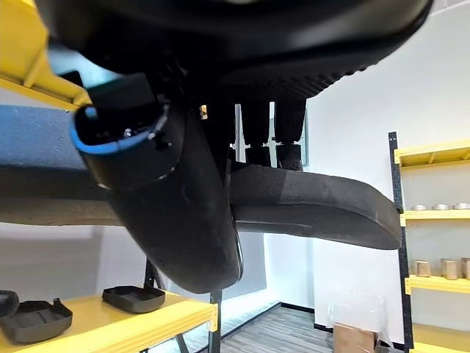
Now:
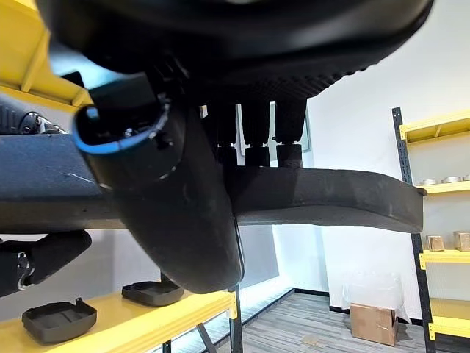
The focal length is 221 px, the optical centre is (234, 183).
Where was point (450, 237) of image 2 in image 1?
[437, 263]
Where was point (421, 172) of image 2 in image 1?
[412, 197]
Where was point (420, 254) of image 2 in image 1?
[406, 279]
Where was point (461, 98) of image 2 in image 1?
[456, 128]
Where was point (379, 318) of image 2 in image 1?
[361, 340]
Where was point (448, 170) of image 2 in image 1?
[439, 197]
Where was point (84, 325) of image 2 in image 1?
[59, 327]
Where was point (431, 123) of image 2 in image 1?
[425, 150]
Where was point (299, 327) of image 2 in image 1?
[281, 343]
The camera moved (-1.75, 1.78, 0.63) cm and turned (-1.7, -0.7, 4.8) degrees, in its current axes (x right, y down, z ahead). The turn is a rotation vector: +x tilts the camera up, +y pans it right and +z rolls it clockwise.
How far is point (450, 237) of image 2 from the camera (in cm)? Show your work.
Match in image 1: (437, 263)
Lens distortion: small
Without the rotation = (437, 263) rotated by (1.7, 0.7, -4.8) degrees = (446, 239)
Parallax in x = 446 - 450 = -4 px, too small to triangulate
Depth ≈ 122.6 cm
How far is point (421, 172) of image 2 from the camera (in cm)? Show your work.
Match in image 1: (412, 197)
Lens distortion: small
Without the rotation = (412, 197) rotated by (1.7, 0.7, -4.8) degrees = (417, 175)
Parallax in x = 417 - 421 = -4 px, too small to triangulate
Depth ≈ 133.2 cm
